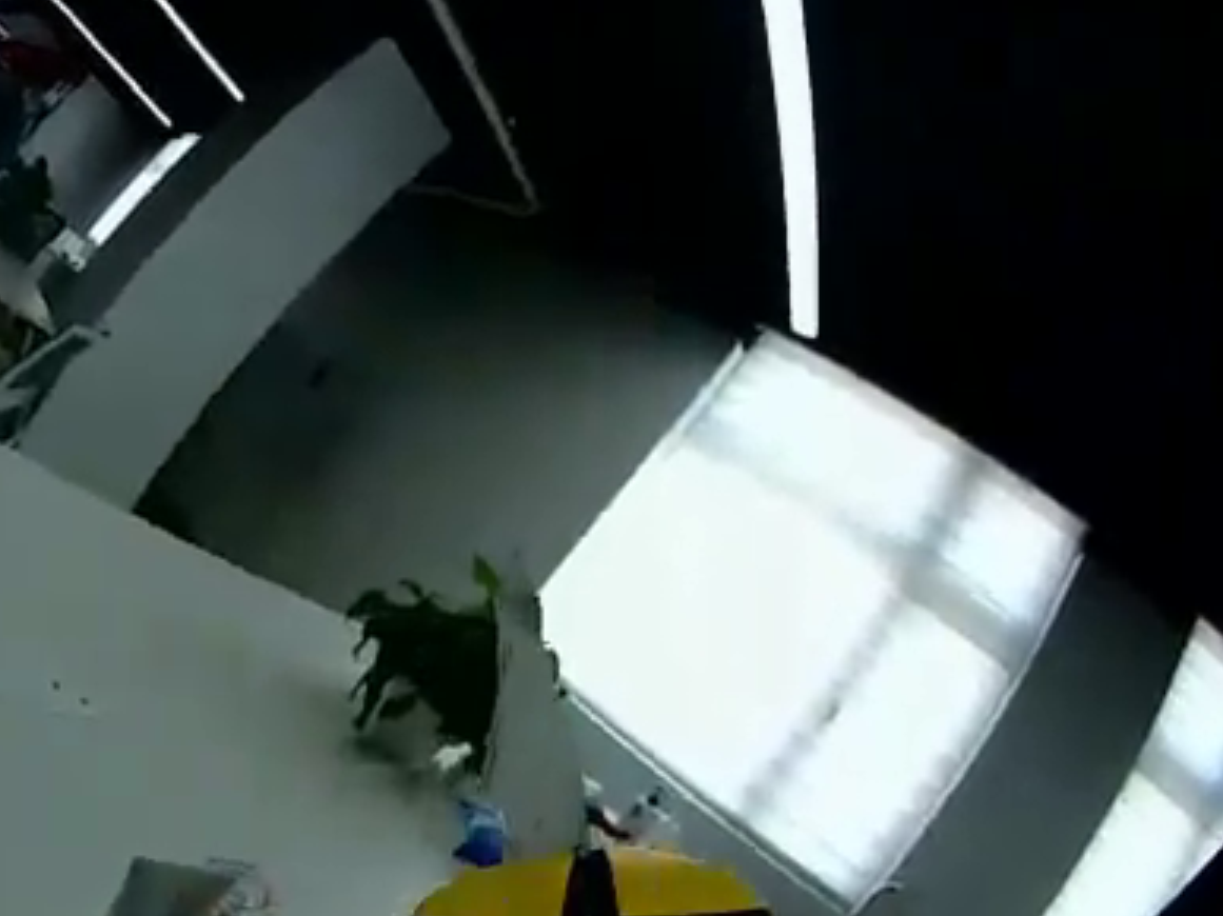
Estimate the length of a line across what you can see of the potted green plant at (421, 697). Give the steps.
Actual size ~ 29.5 cm
Endpoints: (419, 764), (425, 590)
Size in the image = sqrt((425 - 419)**2 + (764 - 590)**2) = 174 px
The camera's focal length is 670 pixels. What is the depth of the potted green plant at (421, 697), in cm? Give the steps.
Depth = focal length * actual size / size in the image = 670 * 29.5 / 174 = 113.6 cm
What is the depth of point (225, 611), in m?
1.070
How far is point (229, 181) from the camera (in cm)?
227.5
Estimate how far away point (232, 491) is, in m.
3.382
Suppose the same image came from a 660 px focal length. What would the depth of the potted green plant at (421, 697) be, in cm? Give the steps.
Depth = focal length * actual size / size in the image = 660 * 29.5 / 174 = 111.9 cm
